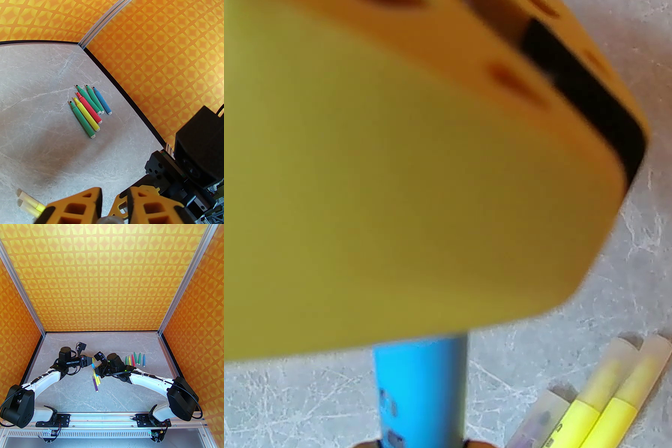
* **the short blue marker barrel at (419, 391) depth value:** 72 mm.
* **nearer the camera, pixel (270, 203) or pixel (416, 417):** Pixel (270, 203).
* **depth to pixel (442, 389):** 73 mm.
